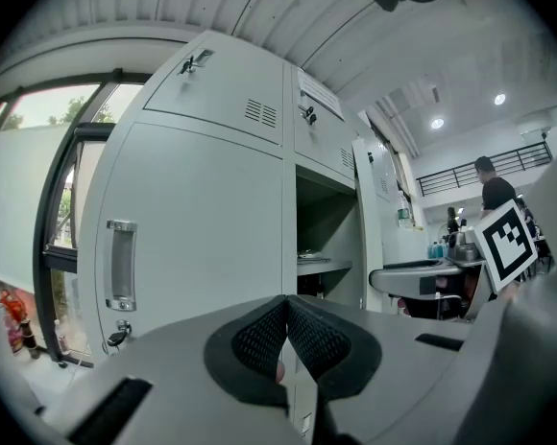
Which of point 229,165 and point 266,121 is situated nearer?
point 229,165

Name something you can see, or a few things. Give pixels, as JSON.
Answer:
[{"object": "person", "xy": [494, 187]}]

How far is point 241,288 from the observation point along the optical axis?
0.615 feet

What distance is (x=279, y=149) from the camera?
0.858ft

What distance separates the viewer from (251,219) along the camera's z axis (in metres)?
0.211

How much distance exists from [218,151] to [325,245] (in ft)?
1.454

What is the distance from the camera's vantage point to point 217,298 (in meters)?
0.169

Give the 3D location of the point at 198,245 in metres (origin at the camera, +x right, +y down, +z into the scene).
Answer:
(-0.101, 0.029, 0.169)

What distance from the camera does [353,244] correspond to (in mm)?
407

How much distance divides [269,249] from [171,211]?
0.145m

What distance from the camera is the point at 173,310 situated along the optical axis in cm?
13.9

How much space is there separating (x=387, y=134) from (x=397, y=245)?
530.6 cm

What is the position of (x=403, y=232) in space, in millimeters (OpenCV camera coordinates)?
(578, 44, 541)

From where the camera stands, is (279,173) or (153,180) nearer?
(153,180)

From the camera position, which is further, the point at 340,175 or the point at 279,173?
the point at 340,175

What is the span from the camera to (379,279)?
0.488 feet

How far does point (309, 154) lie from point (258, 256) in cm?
24.4

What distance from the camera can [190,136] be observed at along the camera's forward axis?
0.179m
